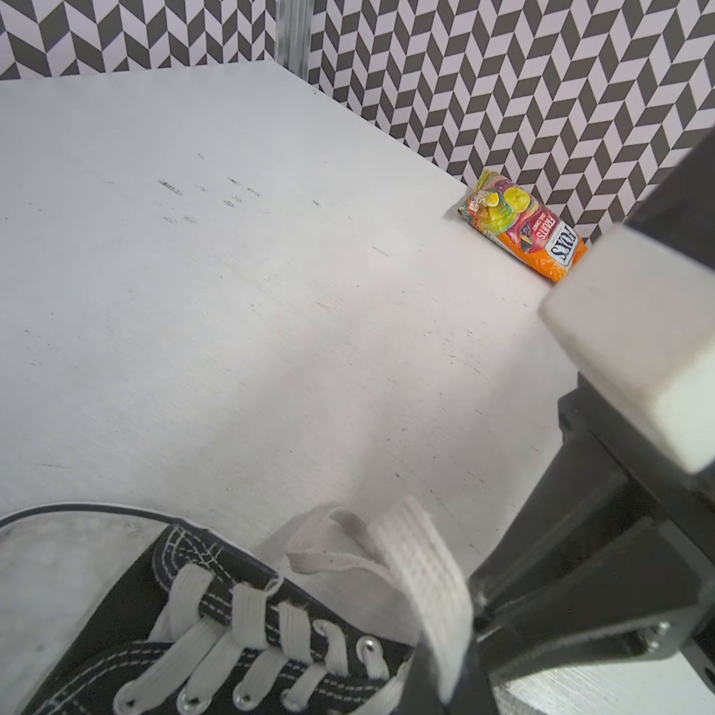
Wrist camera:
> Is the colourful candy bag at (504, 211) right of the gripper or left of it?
Right
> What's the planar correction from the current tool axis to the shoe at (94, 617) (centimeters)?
Left by 11.6 cm, then down by 4.6 cm
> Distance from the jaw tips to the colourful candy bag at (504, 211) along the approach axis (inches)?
16.0 in
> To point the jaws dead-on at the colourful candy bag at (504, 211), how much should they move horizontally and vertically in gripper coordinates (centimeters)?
Right by 9.1 cm, then up by 4.6 cm
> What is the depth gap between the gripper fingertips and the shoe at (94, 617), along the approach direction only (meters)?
0.033 m
